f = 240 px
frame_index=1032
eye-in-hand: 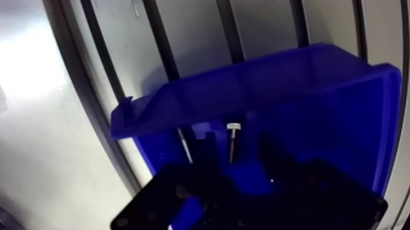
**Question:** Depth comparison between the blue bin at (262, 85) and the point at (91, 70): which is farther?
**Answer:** the point at (91, 70)

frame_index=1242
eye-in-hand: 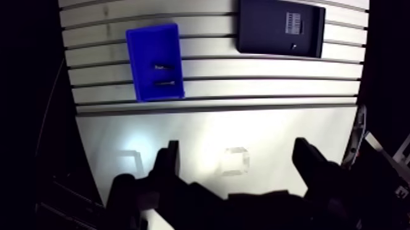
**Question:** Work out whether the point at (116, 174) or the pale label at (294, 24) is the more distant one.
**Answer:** the point at (116, 174)

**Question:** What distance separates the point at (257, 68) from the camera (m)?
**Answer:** approximately 0.550 meters

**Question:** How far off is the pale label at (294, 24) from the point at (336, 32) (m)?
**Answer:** approximately 0.133 meters

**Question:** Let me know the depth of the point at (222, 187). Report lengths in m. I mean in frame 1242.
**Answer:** approximately 0.683 meters

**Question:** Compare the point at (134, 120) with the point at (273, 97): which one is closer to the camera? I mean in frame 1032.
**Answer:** the point at (273, 97)

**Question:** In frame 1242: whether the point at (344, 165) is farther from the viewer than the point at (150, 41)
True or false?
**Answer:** true

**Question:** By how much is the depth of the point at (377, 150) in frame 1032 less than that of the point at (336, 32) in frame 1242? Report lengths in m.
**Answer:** 0.407 meters

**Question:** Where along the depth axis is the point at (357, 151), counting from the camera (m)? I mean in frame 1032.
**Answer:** approximately 0.142 meters

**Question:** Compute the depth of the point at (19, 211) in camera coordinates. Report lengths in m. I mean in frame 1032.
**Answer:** approximately 0.295 meters

